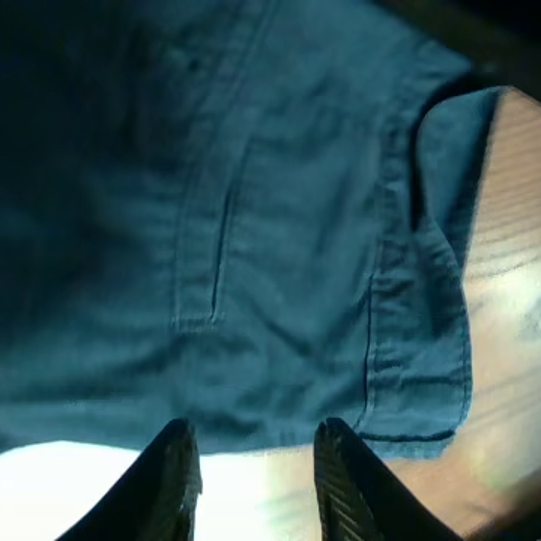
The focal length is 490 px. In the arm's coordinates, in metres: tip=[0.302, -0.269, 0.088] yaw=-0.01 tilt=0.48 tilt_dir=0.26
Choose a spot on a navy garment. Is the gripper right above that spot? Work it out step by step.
Navy garment: at (125, 197)
Going straight down, the gripper lands at: (134, 285)
Error right in the image: about 0.000 m
Error up in the image: about 0.032 m
Image right, in the arm's axes = (cos(yaw), sin(yaw)) = (cos(-0.01), sin(-0.01)) = (1.000, -0.010)
Image up, in the arm's axes = (-sin(yaw), cos(yaw)) = (0.010, 1.000)
Move = error right * image right + error up * image up = 0.000 * (1.000, -0.010) + 0.032 * (0.010, 1.000) = (0.000, 0.032) m
Goal = tip + move = (0.302, -0.269) + (0.000, 0.032) = (0.302, -0.237) m
Length of the move = sqrt(0.000^2 + 0.032^2) = 0.032 m
Lined up (within 0.02 m)? 0.032 >= 0.02, so no
